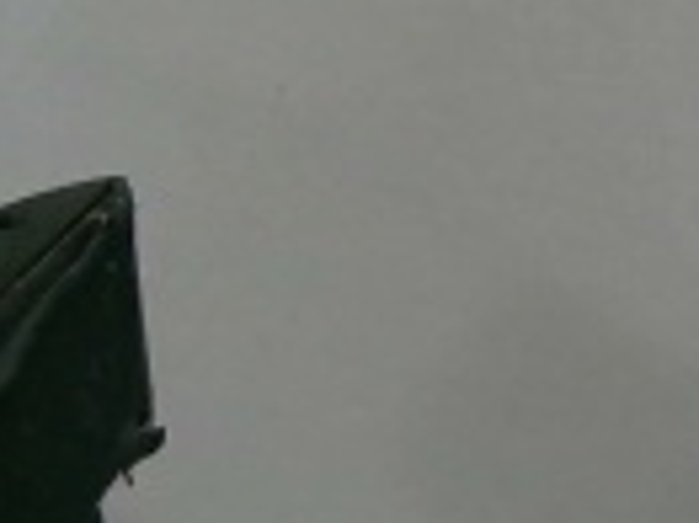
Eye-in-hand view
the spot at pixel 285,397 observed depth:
14.6 cm
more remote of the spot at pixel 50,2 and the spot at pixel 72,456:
The spot at pixel 50,2
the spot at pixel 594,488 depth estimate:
13.6 cm
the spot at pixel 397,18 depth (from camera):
17.2 cm
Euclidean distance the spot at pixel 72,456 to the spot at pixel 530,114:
9.3 cm
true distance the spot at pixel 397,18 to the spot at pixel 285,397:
6.0 cm
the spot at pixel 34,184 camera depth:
16.6 cm
